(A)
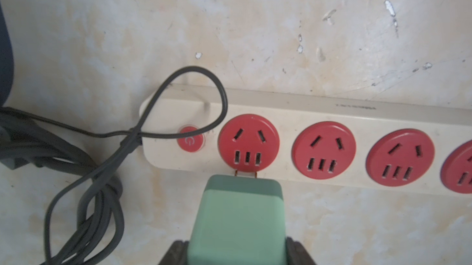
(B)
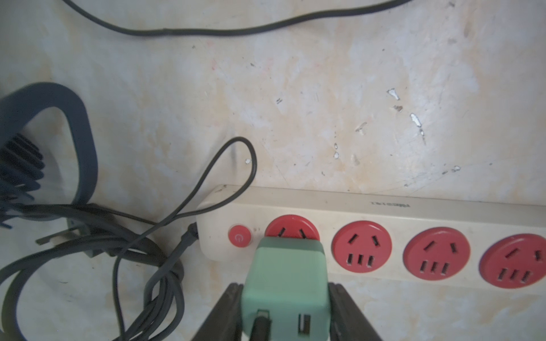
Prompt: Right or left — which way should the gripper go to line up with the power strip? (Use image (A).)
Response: Right

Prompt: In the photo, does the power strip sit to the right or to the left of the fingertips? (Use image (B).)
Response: Right

